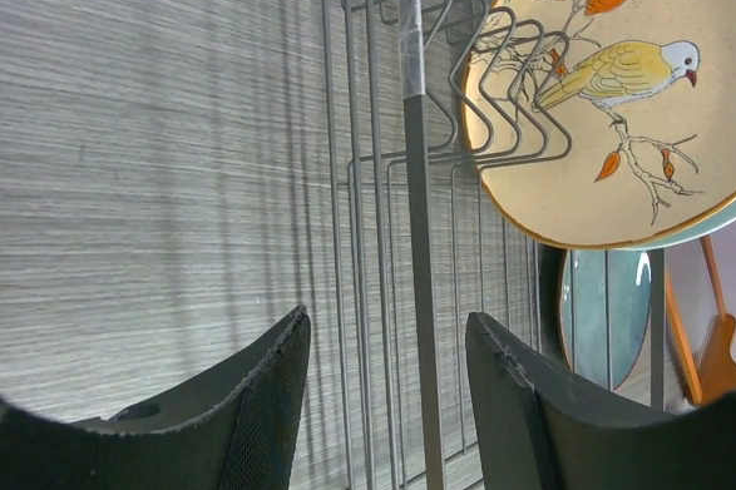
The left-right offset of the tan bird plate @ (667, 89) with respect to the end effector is 0.156 m to the right.
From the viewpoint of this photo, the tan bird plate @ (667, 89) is 0.278 m away.
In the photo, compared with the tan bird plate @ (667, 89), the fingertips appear lower.
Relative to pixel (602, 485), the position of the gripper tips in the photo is higher.
